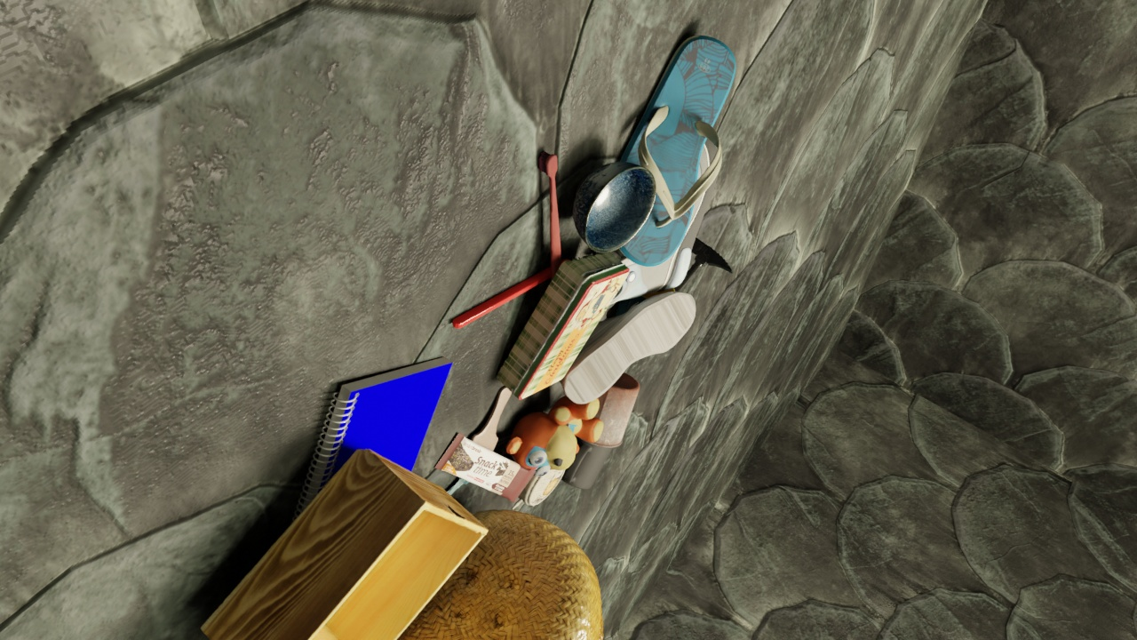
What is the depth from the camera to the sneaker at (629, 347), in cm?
119.6
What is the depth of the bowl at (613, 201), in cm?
98.1
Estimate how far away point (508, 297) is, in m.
0.973
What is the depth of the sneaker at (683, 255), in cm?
110.5
